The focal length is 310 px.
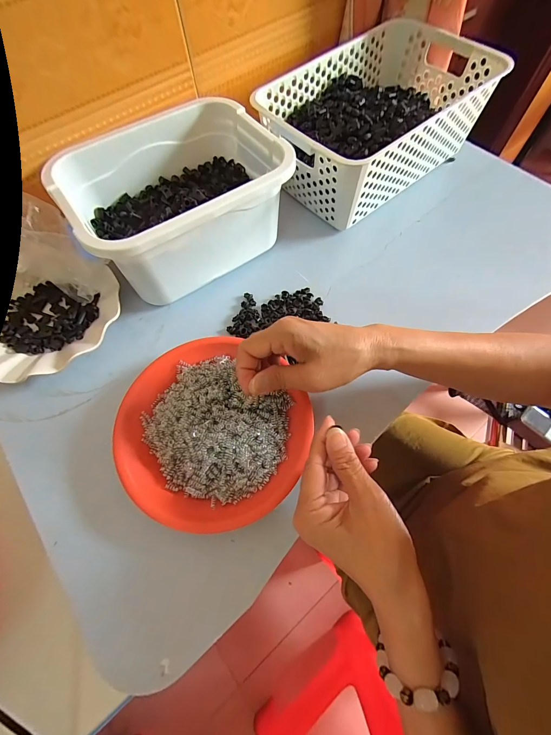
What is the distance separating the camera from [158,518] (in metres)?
0.28

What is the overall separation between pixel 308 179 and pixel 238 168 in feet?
0.33

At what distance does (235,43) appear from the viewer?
15.52 inches

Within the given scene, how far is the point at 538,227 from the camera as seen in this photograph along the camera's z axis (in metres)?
0.52

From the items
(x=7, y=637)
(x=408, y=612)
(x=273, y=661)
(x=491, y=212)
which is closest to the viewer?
(x=408, y=612)

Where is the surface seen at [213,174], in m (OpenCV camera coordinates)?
(-0.088, -0.273, 0.437)

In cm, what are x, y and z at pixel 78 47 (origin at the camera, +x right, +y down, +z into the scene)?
(-19.7, -32.1, 31.0)

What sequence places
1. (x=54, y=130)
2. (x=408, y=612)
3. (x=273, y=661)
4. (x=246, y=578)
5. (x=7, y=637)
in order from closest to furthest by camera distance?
1. (x=408, y=612)
2. (x=246, y=578)
3. (x=7, y=637)
4. (x=54, y=130)
5. (x=273, y=661)

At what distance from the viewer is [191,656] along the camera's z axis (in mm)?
250

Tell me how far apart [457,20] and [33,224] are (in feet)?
2.12

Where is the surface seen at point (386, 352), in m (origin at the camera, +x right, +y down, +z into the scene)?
(0.094, -0.013, 0.262)

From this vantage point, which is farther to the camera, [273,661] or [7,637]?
[273,661]

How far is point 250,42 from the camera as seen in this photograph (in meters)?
0.41

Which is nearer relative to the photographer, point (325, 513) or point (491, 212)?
point (325, 513)

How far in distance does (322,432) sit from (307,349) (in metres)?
0.07

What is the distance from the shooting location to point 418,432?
0.46 meters

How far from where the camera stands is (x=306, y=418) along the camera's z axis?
314mm

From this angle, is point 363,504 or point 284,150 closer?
point 363,504

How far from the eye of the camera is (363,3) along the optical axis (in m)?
0.44

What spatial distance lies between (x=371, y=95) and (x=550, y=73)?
1183mm

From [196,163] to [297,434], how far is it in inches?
15.90

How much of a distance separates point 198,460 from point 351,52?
596mm

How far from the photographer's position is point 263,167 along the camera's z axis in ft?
1.30
